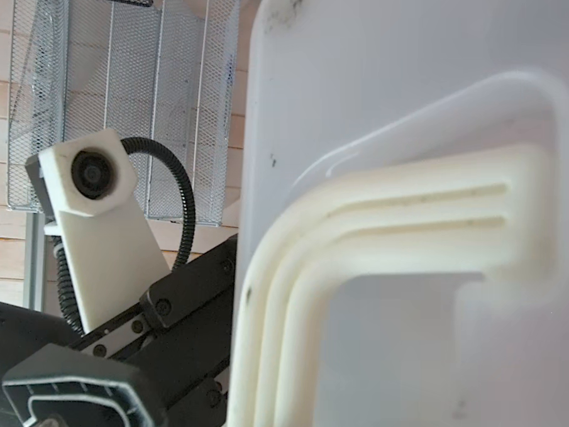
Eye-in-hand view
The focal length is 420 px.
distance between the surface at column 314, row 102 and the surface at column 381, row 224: 36 millimeters
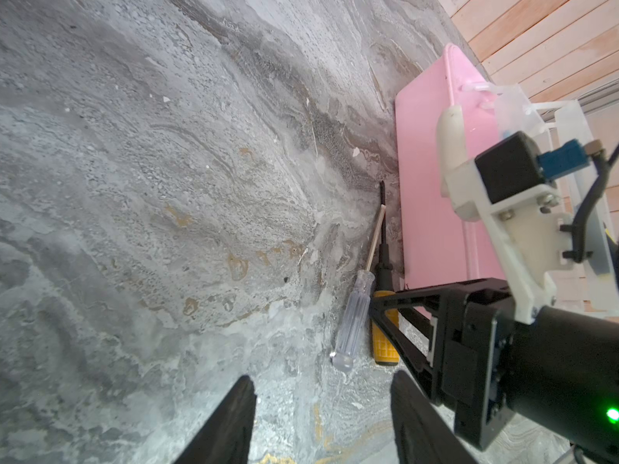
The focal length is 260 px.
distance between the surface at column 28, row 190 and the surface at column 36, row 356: 67 millimeters
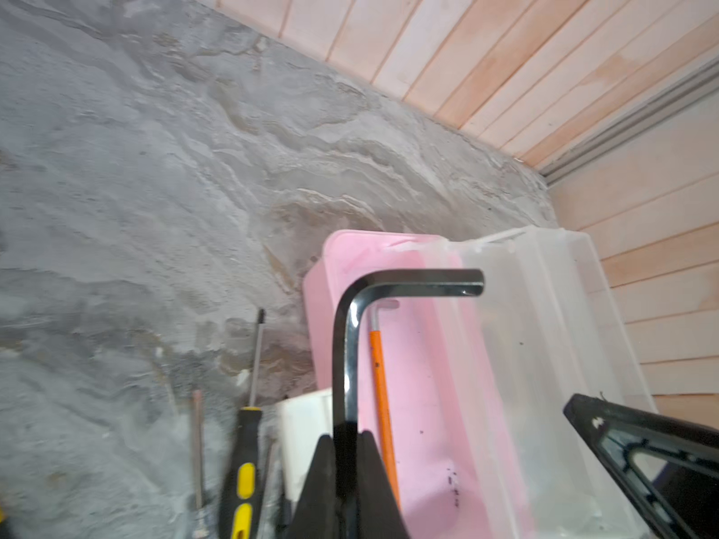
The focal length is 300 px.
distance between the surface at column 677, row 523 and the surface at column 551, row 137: 664 millimeters
